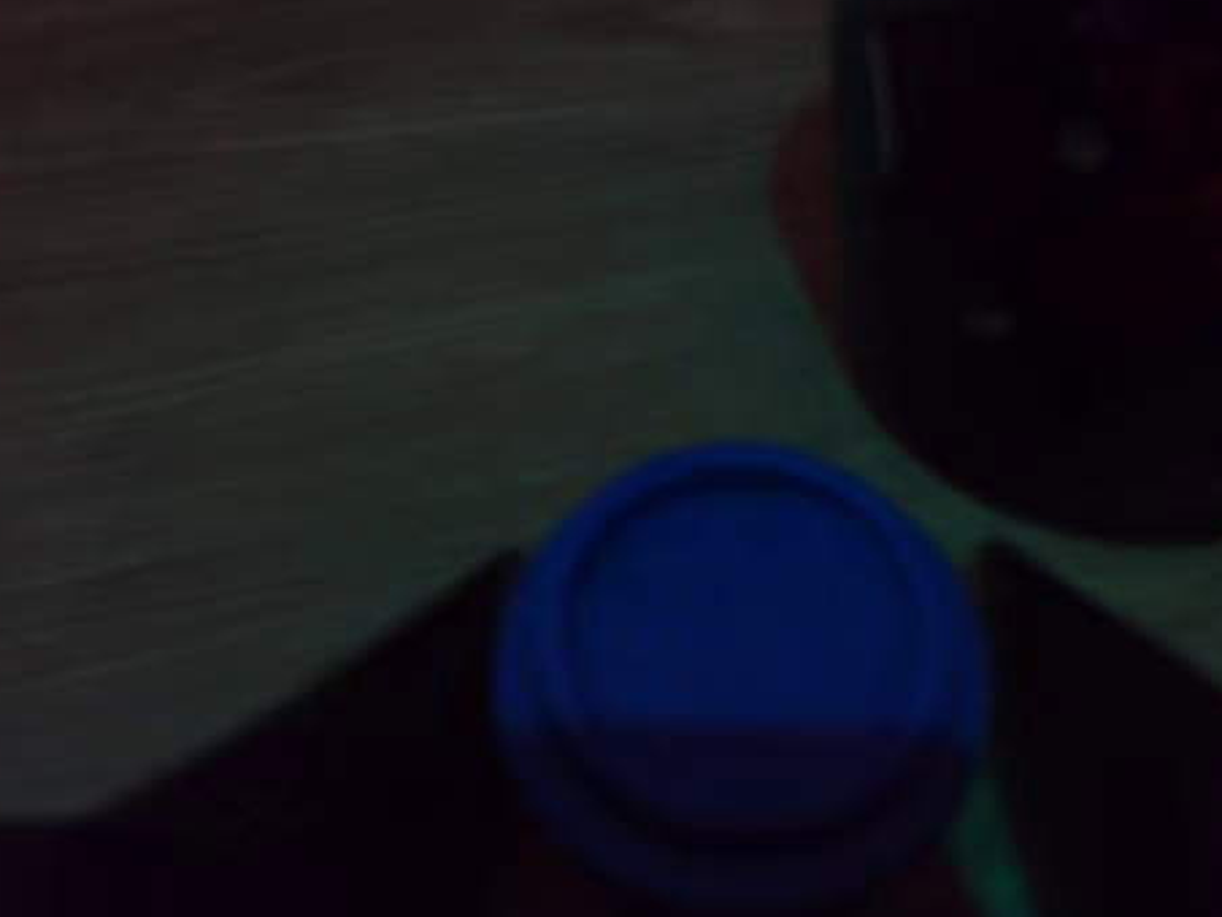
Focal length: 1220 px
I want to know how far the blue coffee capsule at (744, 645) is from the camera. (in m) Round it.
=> Approx. 0.09 m
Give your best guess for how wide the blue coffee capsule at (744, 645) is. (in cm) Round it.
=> Approx. 3 cm
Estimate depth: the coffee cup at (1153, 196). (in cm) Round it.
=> Approx. 10 cm
